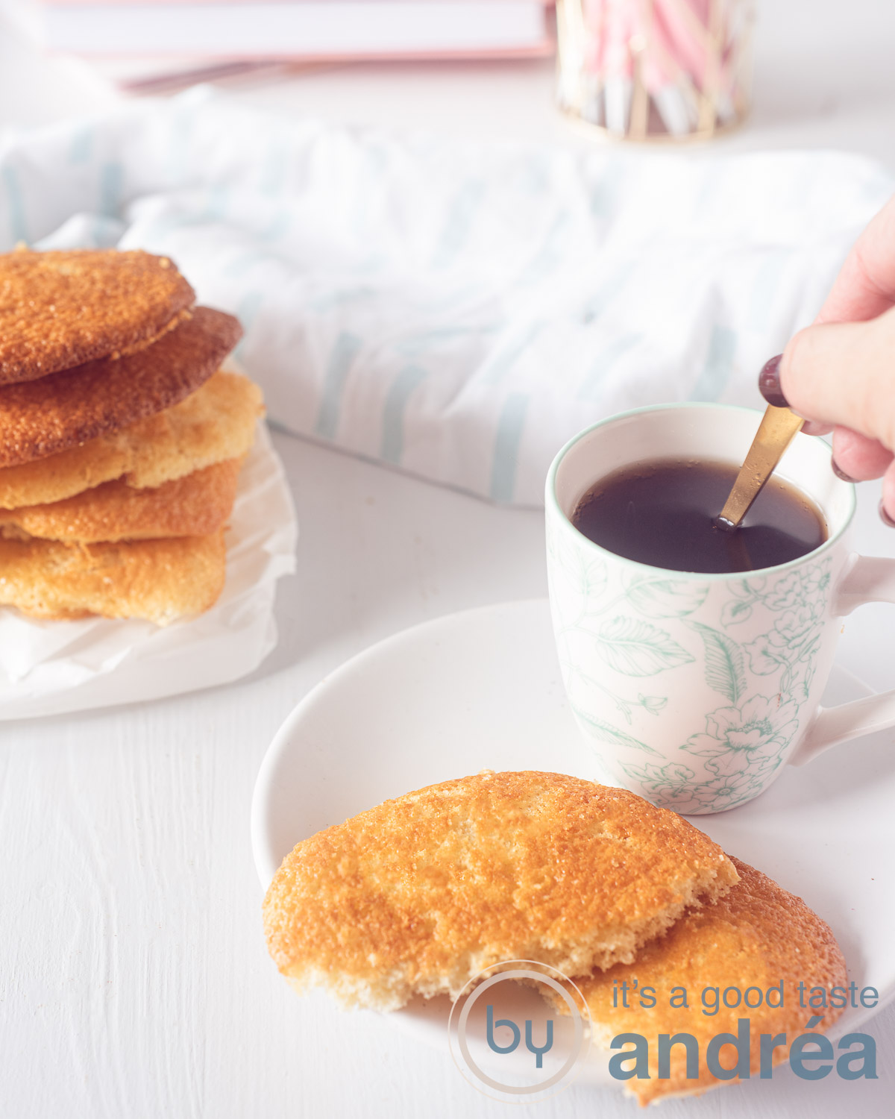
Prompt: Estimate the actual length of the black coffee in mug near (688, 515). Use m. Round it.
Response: Approximately 0.07 m.

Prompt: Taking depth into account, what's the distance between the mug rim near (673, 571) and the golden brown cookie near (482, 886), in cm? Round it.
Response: I get 9 cm.

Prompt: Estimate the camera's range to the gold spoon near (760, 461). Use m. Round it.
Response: Looks like 0.41 m.

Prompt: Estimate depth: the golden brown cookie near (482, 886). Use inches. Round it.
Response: 14 in from the camera.

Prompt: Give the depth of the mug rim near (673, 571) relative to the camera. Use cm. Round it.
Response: 38 cm from the camera.

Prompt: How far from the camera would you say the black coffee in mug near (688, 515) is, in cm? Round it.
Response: Maybe 42 cm.

